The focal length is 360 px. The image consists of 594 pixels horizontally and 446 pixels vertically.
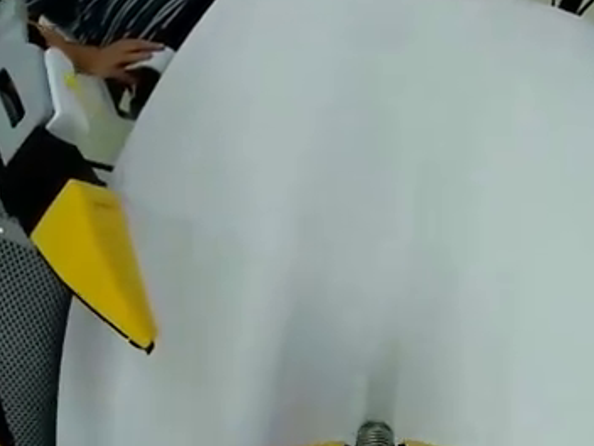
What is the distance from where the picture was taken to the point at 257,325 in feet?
0.56

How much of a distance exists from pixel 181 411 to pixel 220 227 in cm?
10.1

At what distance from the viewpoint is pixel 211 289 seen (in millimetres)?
183

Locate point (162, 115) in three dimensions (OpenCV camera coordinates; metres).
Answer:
(-0.102, -0.083, 0.249)

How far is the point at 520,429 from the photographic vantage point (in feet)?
0.41

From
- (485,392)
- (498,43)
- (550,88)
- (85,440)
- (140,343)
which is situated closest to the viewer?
(140,343)

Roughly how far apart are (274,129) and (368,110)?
0.06 m

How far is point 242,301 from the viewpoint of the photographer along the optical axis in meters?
0.18

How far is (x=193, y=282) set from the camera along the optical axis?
187 millimetres

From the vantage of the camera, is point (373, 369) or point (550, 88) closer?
point (373, 369)

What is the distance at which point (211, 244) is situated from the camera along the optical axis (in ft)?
0.64

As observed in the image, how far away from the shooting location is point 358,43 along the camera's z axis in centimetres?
24.6

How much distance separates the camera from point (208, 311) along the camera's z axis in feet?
0.58

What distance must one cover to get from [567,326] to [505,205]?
0.248 feet

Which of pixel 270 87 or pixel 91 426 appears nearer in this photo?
pixel 91 426

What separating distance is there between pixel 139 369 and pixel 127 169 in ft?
0.44

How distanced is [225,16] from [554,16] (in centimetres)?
31.7

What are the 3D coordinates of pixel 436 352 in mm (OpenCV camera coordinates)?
(64, 59, 149)

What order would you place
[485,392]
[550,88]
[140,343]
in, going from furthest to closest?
1. [550,88]
2. [485,392]
3. [140,343]

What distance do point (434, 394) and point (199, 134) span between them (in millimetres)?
209

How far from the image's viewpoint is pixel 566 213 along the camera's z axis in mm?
166

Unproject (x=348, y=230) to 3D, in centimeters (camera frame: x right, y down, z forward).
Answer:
(2.6, 0.4, 18.3)

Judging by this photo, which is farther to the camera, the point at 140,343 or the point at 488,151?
the point at 488,151
